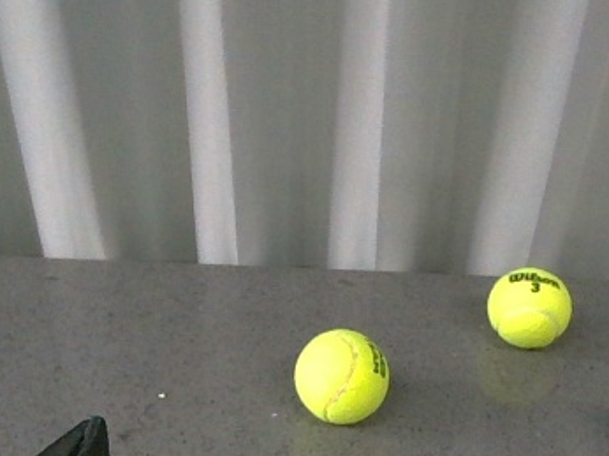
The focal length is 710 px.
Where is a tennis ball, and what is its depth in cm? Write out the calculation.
Location: (340, 374)
Opposite edges: (294, 376), (388, 376)
Size in pixels = 388 - 294 = 94 px
Actual size ~ 6.5 cm
Distance = focal length * actual size / size in pixels = 710 * 6.5 / 94 = 49.1 cm
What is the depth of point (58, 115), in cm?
62.4
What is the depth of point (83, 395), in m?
0.523
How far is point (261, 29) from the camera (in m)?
0.593
